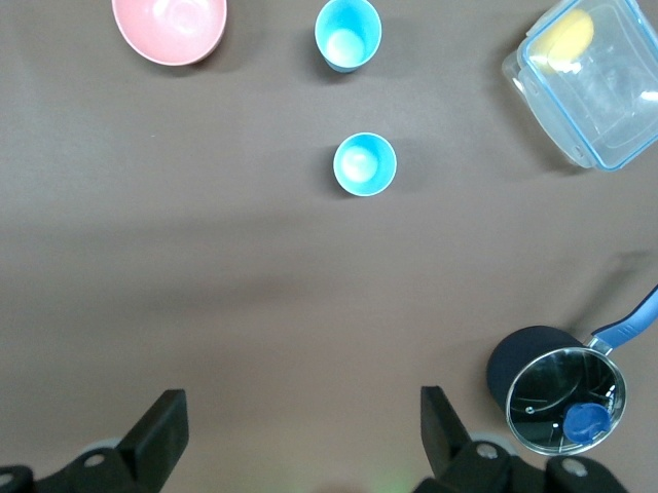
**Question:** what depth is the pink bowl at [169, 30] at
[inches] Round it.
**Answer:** 21 in, roughly.

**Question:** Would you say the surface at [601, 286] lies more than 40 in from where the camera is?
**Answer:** No

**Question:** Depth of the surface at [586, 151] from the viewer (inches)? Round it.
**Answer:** That's 19 in.

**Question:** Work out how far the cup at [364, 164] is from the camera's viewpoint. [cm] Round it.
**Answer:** Its depth is about 56 cm.

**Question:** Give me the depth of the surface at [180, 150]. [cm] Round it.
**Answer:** 57 cm from the camera.

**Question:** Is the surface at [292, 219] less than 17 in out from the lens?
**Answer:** No

